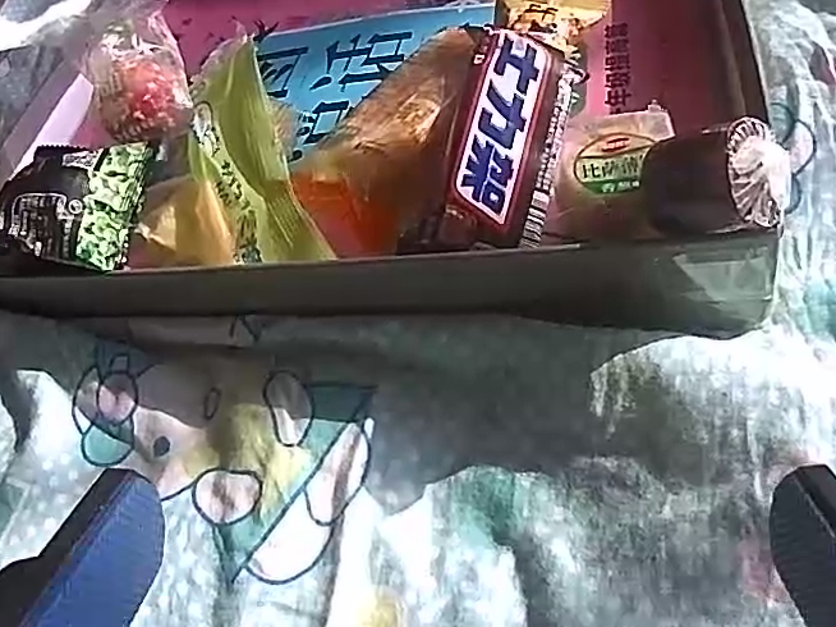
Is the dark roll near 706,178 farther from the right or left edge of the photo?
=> left
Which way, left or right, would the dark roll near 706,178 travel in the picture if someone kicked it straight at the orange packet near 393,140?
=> left
